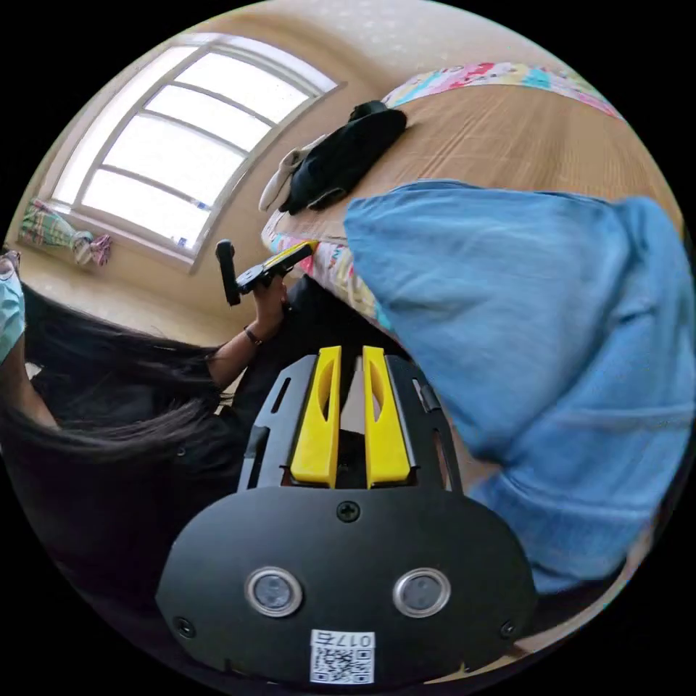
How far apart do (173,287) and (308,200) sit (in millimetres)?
1571

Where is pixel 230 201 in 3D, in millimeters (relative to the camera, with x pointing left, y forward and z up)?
(897, 1107, 1154)

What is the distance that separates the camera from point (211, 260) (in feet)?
4.350

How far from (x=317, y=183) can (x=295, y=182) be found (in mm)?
102

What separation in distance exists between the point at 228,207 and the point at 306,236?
1284 millimetres

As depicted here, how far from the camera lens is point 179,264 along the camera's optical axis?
120.2 cm

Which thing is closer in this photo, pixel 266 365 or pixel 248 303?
pixel 266 365

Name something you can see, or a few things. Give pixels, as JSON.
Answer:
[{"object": "blue jeans", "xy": [522, 319]}, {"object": "bed", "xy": [507, 138]}]

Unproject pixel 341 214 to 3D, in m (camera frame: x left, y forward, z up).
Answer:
(0.018, 0.405, 0.325)

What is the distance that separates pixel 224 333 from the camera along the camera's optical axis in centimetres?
156.7

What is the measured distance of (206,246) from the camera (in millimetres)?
1241

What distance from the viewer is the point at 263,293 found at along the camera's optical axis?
1.245 ft

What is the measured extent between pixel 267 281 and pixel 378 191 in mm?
294

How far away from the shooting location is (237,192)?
42.59 inches

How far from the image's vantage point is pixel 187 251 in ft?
4.037

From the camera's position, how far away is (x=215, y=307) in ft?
5.184
